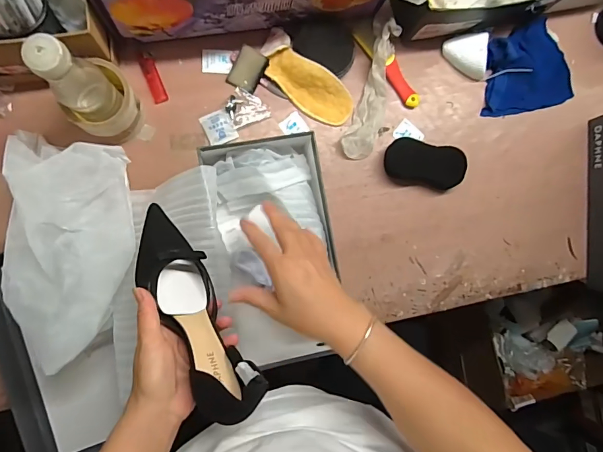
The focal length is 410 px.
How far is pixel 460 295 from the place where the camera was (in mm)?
653

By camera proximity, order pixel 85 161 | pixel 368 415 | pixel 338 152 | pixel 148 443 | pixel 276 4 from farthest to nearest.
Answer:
1. pixel 338 152
2. pixel 276 4
3. pixel 85 161
4. pixel 368 415
5. pixel 148 443

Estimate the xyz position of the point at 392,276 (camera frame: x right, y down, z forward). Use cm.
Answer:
(14.4, 8.0, 64.1)

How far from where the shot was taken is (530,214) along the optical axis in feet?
2.229

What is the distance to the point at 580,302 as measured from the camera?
113.7cm

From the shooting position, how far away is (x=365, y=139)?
24.92 inches

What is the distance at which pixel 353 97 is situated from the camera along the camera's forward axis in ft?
2.130

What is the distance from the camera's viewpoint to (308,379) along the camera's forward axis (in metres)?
0.706

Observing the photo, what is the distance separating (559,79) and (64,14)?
77.3cm

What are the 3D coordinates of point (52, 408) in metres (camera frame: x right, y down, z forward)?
(-0.331, 0.242, 0.542)

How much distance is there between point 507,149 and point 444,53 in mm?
191

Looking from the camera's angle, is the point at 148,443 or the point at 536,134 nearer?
the point at 148,443

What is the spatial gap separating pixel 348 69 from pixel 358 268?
311 millimetres

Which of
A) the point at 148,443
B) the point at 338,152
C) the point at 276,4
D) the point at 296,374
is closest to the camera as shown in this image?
the point at 148,443

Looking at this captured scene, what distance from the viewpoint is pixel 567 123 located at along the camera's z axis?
2.276ft

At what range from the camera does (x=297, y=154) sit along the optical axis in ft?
1.932

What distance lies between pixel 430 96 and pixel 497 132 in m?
0.131

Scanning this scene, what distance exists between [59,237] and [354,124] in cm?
43.8

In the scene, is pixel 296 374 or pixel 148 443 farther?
pixel 296 374

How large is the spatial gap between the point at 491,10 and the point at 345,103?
0.262 meters

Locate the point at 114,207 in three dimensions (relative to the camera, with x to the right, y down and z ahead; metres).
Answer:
(-0.235, -0.023, 0.510)

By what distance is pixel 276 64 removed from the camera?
2.005ft

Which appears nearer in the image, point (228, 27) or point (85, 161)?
point (85, 161)
